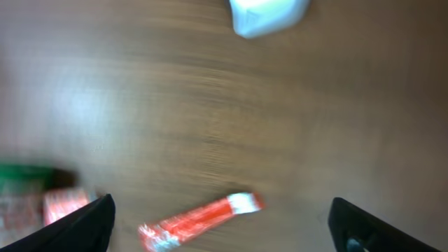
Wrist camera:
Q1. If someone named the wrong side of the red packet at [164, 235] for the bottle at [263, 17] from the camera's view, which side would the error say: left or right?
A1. left

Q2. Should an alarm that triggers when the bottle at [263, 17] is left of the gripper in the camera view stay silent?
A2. yes

